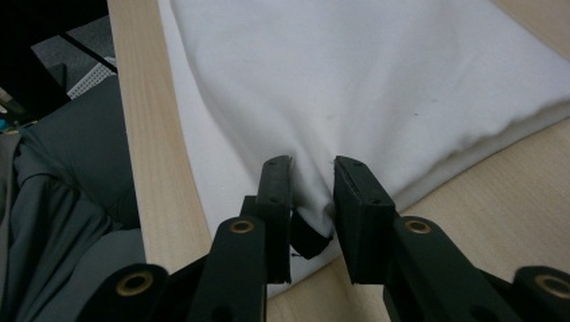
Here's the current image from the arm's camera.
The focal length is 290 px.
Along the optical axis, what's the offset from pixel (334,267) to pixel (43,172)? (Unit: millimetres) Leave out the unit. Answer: 173
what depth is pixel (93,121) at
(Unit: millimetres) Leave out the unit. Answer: 364
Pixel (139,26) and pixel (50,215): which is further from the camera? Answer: pixel (50,215)
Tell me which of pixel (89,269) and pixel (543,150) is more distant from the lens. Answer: pixel (89,269)
